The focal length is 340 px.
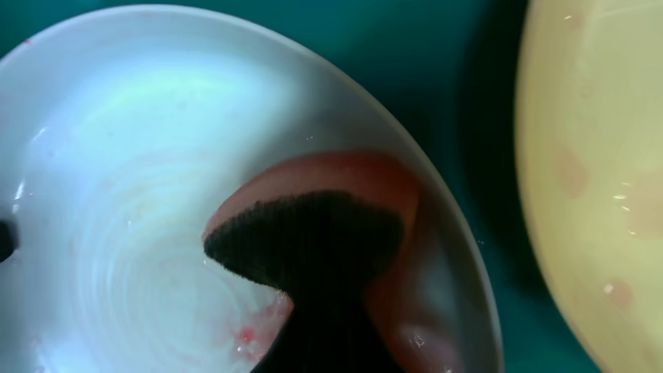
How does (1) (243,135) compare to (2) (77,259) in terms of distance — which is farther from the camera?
(2) (77,259)

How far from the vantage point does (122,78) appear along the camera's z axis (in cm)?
10.6

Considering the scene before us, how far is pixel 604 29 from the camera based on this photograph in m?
0.079

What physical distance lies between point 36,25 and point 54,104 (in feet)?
0.124

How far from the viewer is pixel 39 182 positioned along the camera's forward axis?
12.4 centimetres

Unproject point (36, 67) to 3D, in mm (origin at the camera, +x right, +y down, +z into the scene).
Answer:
(-90, -36, 102)

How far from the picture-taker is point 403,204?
9.0 cm

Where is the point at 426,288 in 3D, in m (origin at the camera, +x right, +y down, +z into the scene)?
(0.029, 0.031, 0.099)

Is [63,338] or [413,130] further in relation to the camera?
[63,338]

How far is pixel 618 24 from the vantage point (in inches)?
3.06

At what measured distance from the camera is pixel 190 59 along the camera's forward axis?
10.1 centimetres

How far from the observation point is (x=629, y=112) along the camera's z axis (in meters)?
0.080

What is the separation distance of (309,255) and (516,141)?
63 millimetres

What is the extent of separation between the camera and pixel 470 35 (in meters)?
0.090

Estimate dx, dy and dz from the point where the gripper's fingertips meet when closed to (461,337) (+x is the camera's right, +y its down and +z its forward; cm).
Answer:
(4.0, 1.1, 0.5)

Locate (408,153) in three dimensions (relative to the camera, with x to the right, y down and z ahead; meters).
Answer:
(0.022, -0.009, 0.092)

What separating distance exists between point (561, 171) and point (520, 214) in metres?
0.016

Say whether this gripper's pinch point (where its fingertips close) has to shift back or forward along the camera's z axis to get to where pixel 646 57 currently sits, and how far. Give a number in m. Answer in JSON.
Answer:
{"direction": "back", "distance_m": 0.017}

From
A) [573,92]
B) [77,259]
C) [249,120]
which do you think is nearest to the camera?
[573,92]

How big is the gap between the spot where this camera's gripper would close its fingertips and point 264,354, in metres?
0.037

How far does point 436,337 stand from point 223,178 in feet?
0.270

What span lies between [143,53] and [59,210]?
71 millimetres

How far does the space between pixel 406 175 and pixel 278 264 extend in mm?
42

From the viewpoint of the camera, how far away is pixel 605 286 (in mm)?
85

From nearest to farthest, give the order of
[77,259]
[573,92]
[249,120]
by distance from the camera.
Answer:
[573,92] < [249,120] < [77,259]

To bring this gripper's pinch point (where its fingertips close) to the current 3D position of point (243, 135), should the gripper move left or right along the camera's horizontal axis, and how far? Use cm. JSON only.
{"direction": "left", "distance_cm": 2.6}

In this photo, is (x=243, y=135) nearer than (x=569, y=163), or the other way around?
(x=569, y=163)
